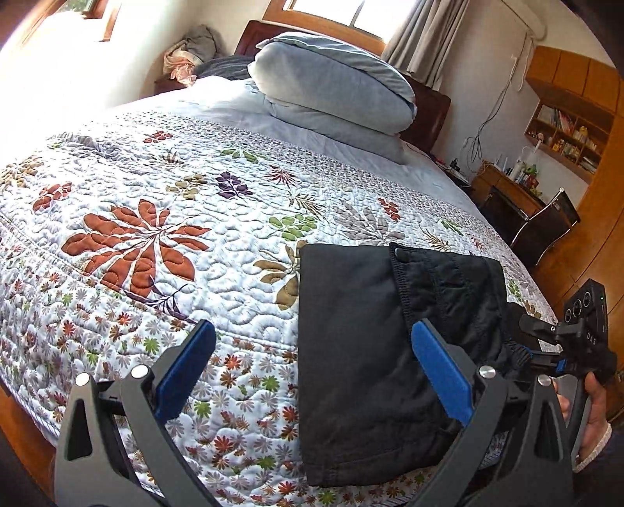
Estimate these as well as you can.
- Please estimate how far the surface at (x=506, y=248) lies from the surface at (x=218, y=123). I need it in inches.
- 46 in.
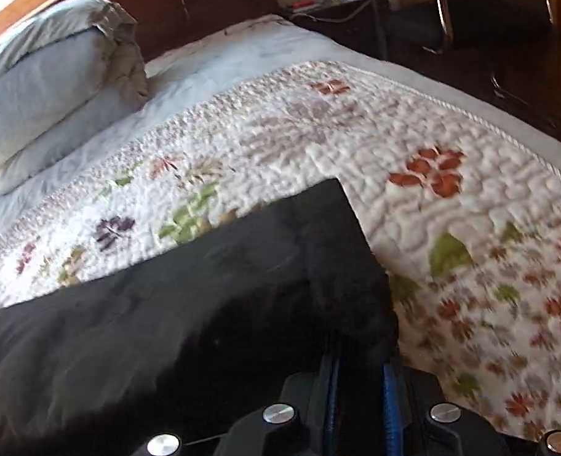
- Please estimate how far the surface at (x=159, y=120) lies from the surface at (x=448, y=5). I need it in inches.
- 37 in.
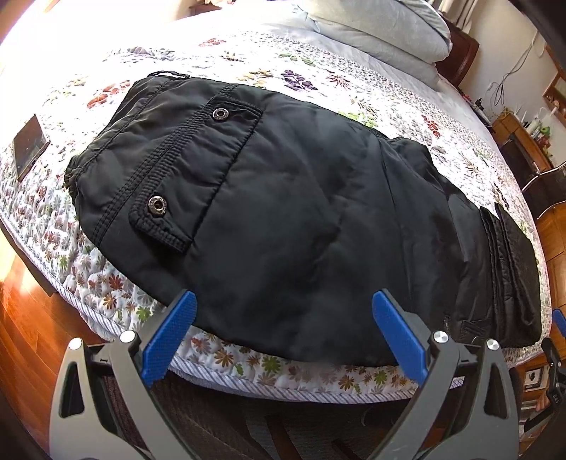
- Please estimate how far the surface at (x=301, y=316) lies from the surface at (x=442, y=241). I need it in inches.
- 6 in.
